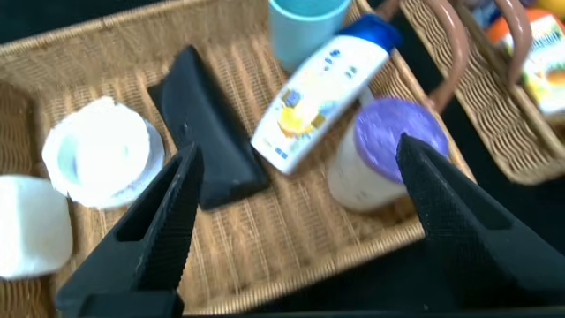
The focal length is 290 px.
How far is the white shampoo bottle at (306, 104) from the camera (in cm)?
25.5
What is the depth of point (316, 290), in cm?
27.1
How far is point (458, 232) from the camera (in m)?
0.083
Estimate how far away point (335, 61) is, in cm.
24.1
